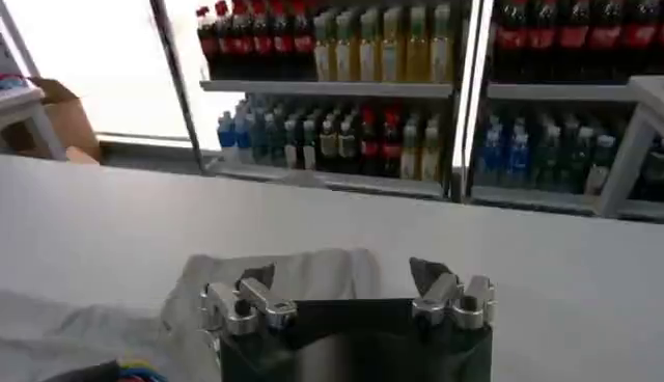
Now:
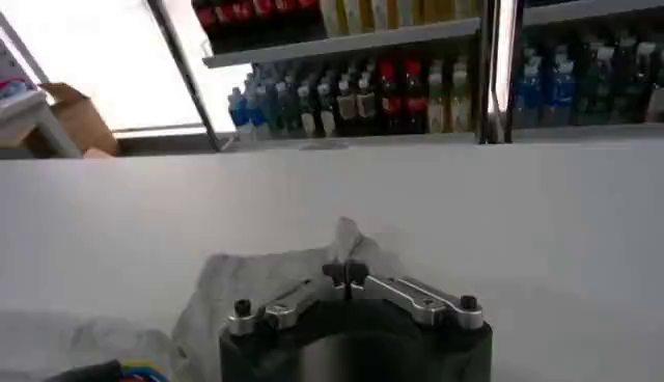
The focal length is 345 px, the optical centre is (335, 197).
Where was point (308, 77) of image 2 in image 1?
[296, 112]
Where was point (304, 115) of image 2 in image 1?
[288, 146]
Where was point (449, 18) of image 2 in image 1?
[427, 81]
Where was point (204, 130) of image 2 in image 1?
[190, 145]
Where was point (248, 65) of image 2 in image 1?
[242, 93]
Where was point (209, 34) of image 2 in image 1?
[208, 61]
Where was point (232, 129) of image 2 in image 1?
[218, 149]
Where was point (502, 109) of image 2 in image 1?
[466, 166]
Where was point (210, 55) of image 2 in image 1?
[207, 79]
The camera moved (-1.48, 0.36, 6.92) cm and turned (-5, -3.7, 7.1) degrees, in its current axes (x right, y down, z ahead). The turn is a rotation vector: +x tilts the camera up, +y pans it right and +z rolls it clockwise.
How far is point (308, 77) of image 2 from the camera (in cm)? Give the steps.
Match in image 1: (296, 112)
Lens distortion: small
With the camera's turn undone = (296, 112) rotated by (5, 3.7, -7.1) degrees = (305, 84)
Parallax in y = 84 - 77 = 7 px, too small to triangulate
Estimated depth: about 123.2 cm
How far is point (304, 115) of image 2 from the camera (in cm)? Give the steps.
Match in image 1: (288, 146)
Lens distortion: small
With the camera's turn undone = (288, 146) rotated by (5, 3.7, -7.1) degrees = (302, 120)
Parallax in y = 120 - 115 = 5 px, too small to triangulate
Estimated depth: about 120.0 cm
